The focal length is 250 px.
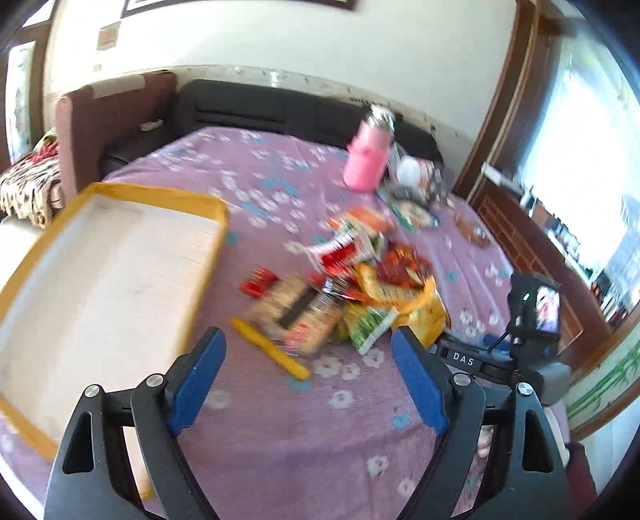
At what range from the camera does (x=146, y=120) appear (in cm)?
114.8

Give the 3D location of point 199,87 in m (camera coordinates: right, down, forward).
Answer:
(-0.723, -1.157, 1.213)

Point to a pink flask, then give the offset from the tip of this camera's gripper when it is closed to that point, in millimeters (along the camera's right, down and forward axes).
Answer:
[367,160], offset (119, -242, 331)

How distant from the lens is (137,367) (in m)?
0.15

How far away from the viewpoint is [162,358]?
0.555 ft

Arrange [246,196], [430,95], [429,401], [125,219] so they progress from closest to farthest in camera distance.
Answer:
1. [429,401]
2. [125,219]
3. [246,196]
4. [430,95]

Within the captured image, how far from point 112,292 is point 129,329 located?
0.05 meters

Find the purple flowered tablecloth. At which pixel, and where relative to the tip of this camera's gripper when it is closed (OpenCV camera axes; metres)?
(280, 433), offset (-0.021, 0.096, 0.026)

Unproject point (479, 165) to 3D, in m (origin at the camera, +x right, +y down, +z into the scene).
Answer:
(1.183, -0.670, 1.310)

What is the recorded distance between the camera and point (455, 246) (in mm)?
437

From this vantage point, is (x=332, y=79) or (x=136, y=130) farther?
(x=332, y=79)

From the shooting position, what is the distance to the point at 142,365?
6.22 inches

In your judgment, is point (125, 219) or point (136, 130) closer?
point (125, 219)

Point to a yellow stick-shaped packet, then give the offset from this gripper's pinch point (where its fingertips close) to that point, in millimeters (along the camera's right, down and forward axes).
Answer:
(271, 352), offset (-31, 43, 72)

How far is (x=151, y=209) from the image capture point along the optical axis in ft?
0.94

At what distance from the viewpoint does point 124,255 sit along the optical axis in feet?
0.76

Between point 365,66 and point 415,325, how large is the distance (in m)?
1.74

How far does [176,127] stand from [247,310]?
162.4 centimetres

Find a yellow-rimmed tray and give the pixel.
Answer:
(208, 255)

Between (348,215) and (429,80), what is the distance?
5.594 feet

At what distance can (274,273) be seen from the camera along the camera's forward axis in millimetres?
281
